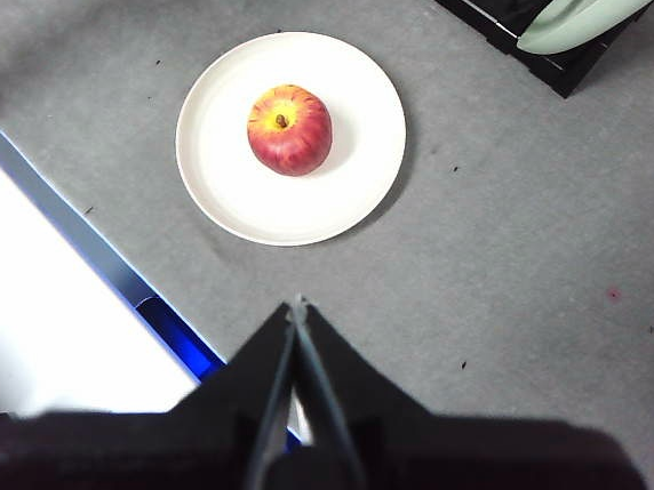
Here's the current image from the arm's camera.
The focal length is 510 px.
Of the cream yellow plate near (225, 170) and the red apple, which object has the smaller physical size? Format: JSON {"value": "red apple"}
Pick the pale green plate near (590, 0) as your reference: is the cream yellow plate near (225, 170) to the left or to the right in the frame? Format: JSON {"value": "left"}
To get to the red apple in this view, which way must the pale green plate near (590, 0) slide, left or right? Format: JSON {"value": "left"}
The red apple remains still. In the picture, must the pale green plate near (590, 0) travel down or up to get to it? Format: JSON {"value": "down"}
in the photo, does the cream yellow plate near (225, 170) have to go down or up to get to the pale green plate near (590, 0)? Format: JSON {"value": "up"}
